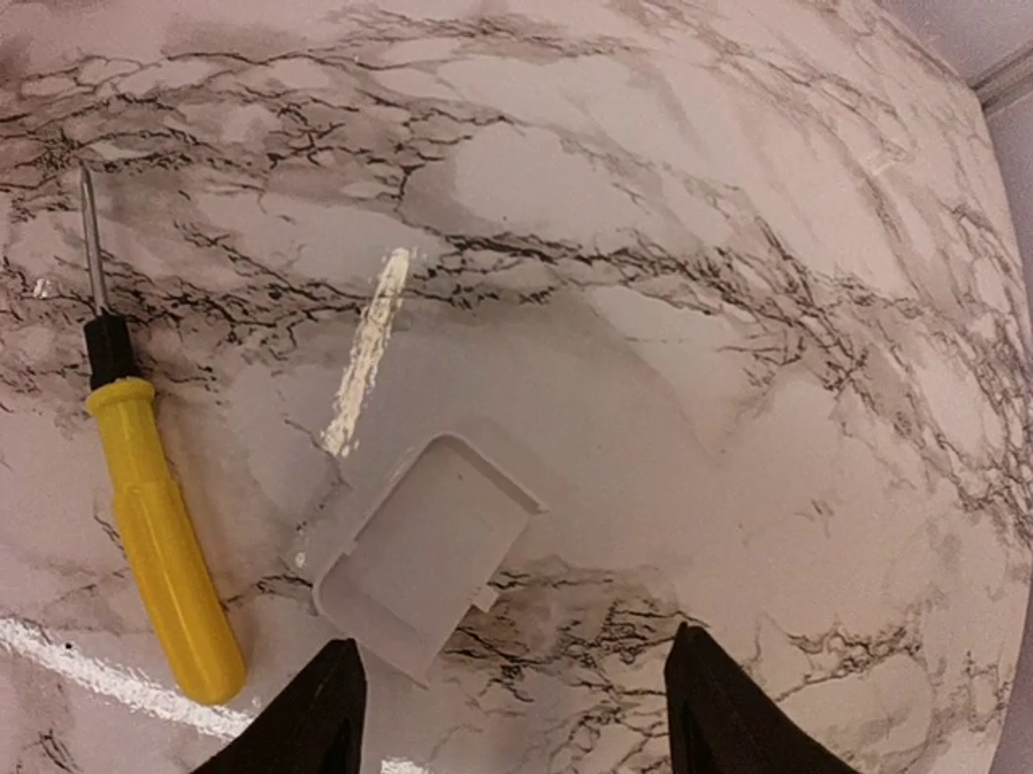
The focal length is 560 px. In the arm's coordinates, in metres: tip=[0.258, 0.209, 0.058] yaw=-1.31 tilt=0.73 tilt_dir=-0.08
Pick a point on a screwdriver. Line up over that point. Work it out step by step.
Screwdriver: pixel (158, 540)
Where the gripper would land: (458, 613)
Gap right in the image ~ -0.075 m
Gap up in the image ~ 0.018 m
Image right, in the arm's axes = (cos(yaw), sin(yaw)) = (cos(-1.31), sin(-1.31)) = (0.258, -0.966)
Image up, in the arm's axes = (-sin(yaw), cos(yaw)) = (0.966, 0.258)
Move = gap right * image right + gap up * image up = -0.075 * (0.258, -0.966) + 0.018 * (0.966, 0.258) = (-0.002, 0.077) m
Target = tip + move = (0.258, 0.209) + (-0.002, 0.077) = (0.256, 0.286) m
Distance to move = sqrt((-0.002)**2 + 0.077**2) = 0.077 m
Lined up already (within 0.02 m)? 0.077 >= 0.02, so no
